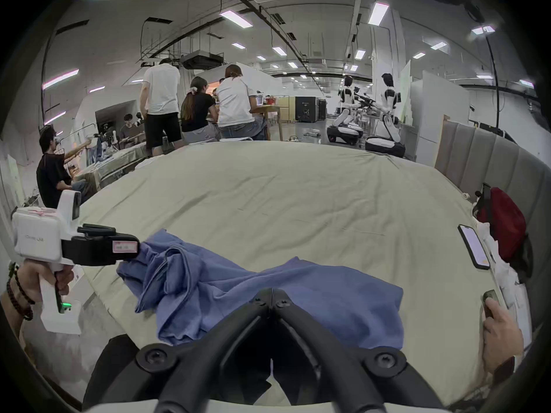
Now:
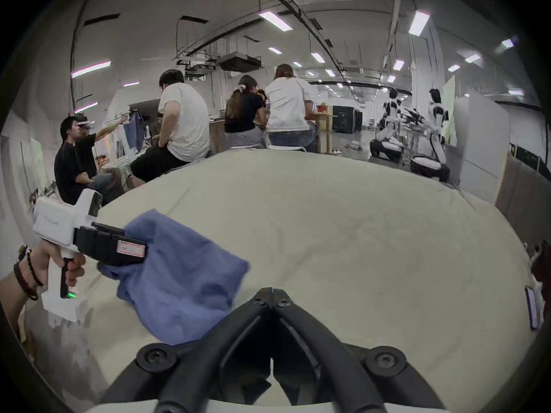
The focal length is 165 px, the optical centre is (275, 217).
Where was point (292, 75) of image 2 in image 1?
[238, 74]
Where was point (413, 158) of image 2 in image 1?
[367, 139]
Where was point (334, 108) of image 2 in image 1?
[297, 99]
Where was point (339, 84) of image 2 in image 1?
[302, 76]
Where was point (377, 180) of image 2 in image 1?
[292, 153]
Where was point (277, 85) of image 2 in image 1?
[224, 85]
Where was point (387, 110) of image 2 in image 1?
[342, 97]
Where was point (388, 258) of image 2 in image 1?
[258, 194]
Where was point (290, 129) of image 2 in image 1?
[236, 122]
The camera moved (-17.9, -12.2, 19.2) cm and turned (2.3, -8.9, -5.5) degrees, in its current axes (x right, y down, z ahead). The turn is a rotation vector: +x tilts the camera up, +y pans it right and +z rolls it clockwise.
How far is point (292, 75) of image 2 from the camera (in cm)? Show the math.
Same point in image 1: (238, 74)
Lens distortion: too large to triangulate
Estimated depth ≈ 111.0 cm
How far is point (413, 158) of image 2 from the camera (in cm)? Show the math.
Same point in image 1: (367, 139)
Lens distortion: too large to triangulate
Estimated depth ≈ 195.3 cm
